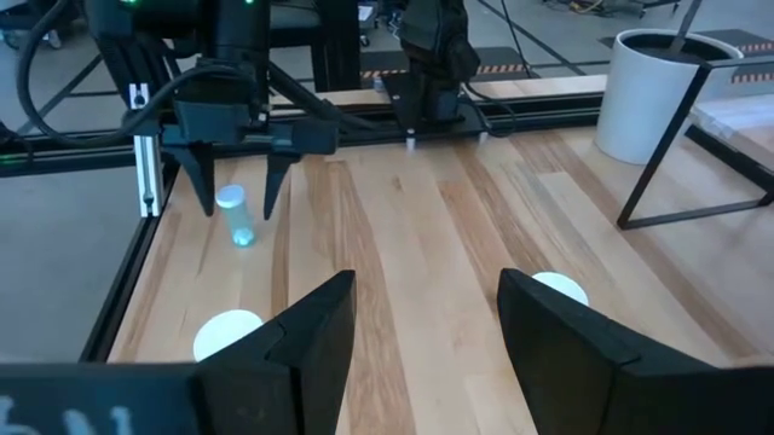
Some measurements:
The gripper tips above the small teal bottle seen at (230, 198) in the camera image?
No.
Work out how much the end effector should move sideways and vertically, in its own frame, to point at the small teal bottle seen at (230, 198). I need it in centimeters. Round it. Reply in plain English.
The sideways and vertical offset from the gripper's axis to the small teal bottle seen at (230, 198) is 16 cm left and 6 cm down.
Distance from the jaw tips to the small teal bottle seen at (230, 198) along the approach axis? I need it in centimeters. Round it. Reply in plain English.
To be level with the small teal bottle seen at (230, 198), the gripper must still advance 25 cm.
